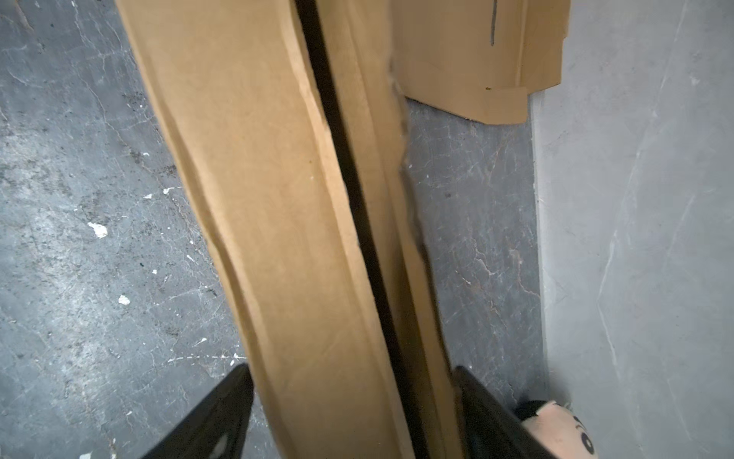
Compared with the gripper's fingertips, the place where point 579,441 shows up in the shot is lower.
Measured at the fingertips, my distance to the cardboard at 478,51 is 39.0 cm.
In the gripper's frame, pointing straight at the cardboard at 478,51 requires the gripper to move up.
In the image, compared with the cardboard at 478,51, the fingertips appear lower.
